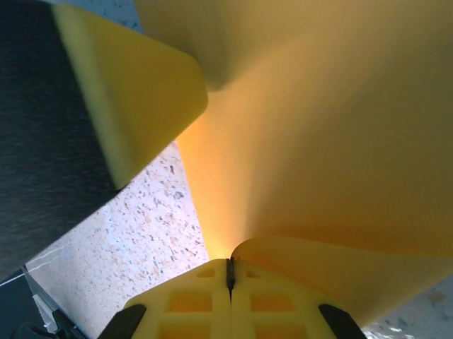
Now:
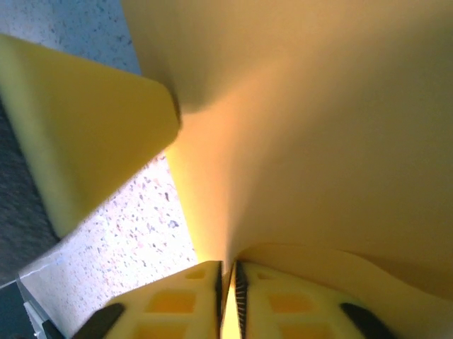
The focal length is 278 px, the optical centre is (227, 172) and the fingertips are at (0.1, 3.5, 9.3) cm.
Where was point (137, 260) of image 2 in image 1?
[145, 236]
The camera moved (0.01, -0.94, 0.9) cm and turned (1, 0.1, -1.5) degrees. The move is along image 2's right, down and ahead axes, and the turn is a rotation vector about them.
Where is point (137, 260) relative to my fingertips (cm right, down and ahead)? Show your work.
In image 1: (145, 236)
Lens distortion: small
With the camera's turn undone = (145, 236) rotated by (-1, -0.1, 1.5) degrees = (142, 239)
Parallax in y = 239 - 260 = -21 px
Pixels from centre = 239 - 172 = 67 px
Depth = (focal length * move down - pixels from centre * move ahead) / parallax = (278 * (-0.94) - 67 * 0.9) / (-21) = (-261.32 - 60.3) / (-21) = -321.62 / (-21) = 15.3 cm
Right of the camera = (x - centre x) * depth / focal length = (137 - 227) * 15.3 / 278 = -5.0 cm
Down from the camera = (y - centre y) * depth / focal length = (260 - 172) * 15.3 / 278 = 4.8 cm
Offset = (right, down, depth) - fingertips = (-5.0, 4.8, 15.3) - (0.1, 3.5, 9.3) = (-5.1, 1.3, 6.0) cm
Between the fingers? no
